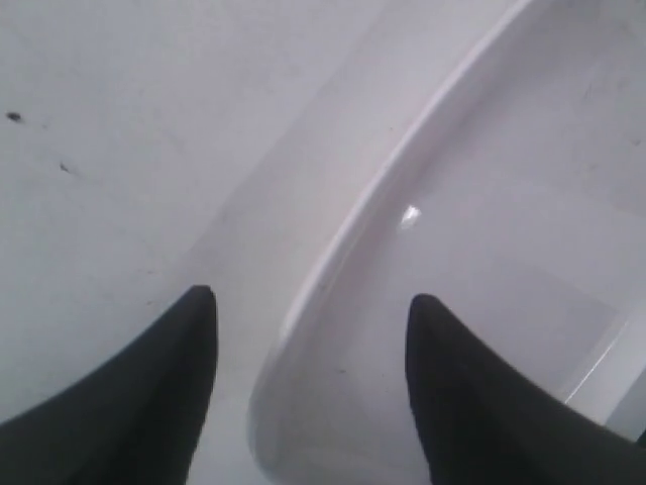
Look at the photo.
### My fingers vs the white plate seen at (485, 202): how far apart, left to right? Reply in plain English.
The side-to-side move that centers the gripper on the white plate seen at (485, 202) is 6.9 centimetres to the right.

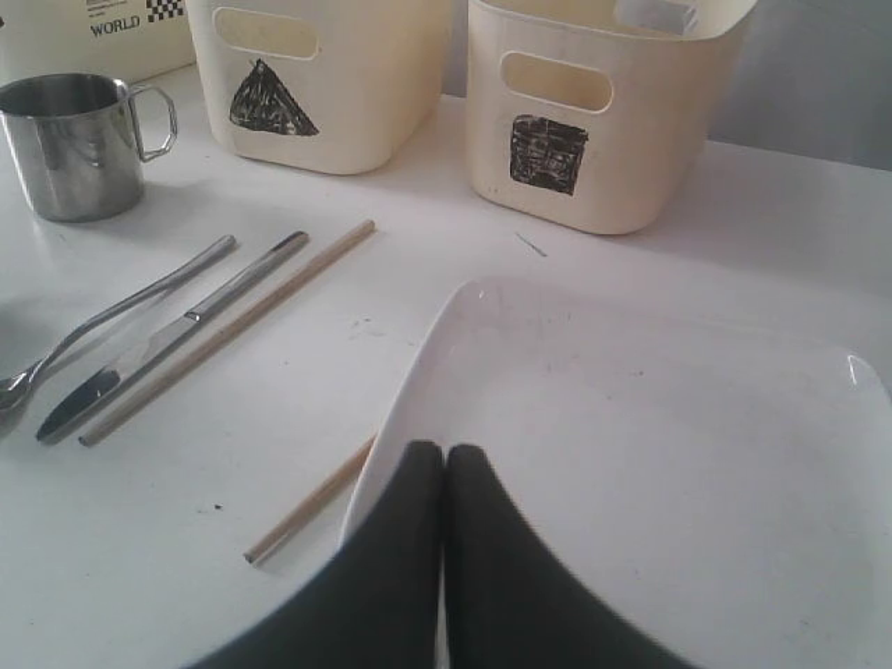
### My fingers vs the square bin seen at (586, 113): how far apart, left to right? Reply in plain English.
The side-to-side move that centers the gripper on the square bin seen at (586, 113) is 10.0 centimetres to the right.

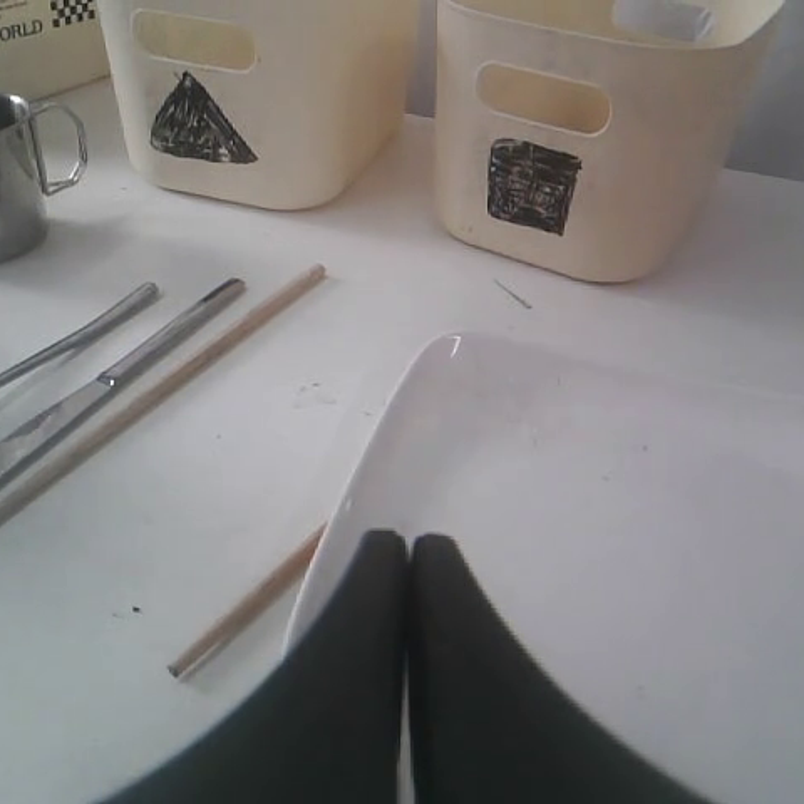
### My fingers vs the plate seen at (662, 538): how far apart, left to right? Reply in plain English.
The side-to-side move that centers the gripper on the plate seen at (662, 538) is 10.9 centimetres to the right.

